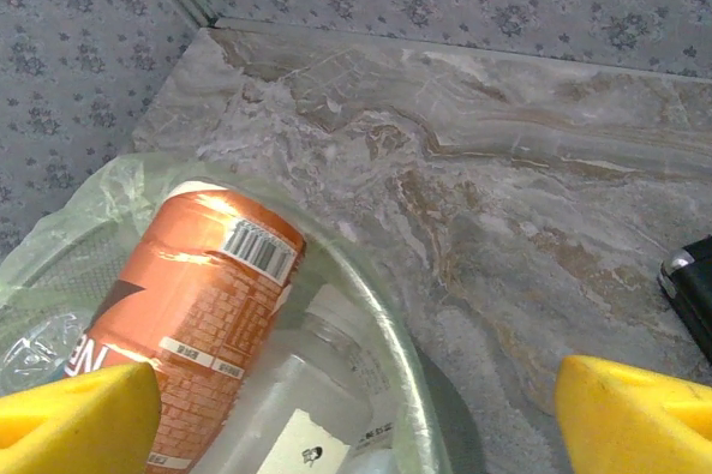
1. Please tell me the depth of the white label seen at [304, 461] as seen from the camera.
17.5 centimeters
2. Figure out whether the orange bottle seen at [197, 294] lies left or right of the hand.
left
3. What's the lateral misalignment of the white label seen at [304, 461] relative to the jaws?
1.9 centimeters left
4. up or down in the cam view to aim at the white label seen at [304, 461]
down
